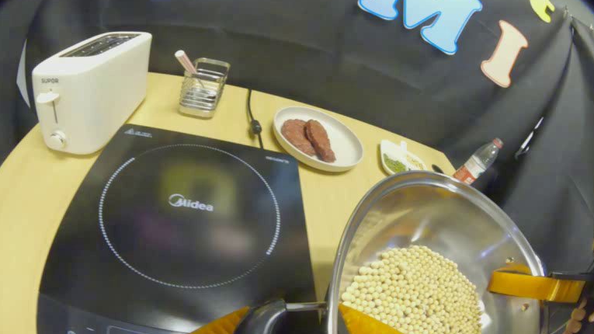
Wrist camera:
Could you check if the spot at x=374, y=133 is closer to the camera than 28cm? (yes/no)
no
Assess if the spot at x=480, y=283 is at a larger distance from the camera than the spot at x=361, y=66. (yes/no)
no
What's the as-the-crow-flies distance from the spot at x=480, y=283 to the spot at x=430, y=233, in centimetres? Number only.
11.5
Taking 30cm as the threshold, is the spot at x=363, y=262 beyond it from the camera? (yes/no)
no
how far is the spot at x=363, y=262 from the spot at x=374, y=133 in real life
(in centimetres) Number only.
41.8
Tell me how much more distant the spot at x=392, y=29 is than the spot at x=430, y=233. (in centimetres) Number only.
15.2
